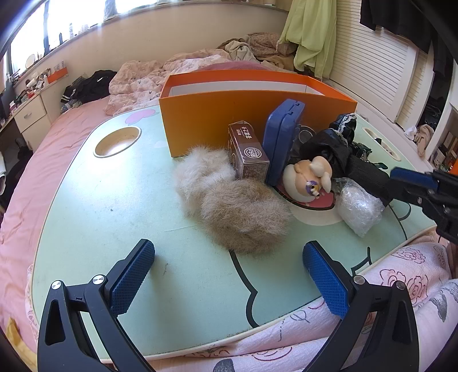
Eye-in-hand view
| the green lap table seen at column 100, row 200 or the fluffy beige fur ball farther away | The green lap table. |
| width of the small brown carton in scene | 26 mm. |
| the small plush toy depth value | 119 mm. |
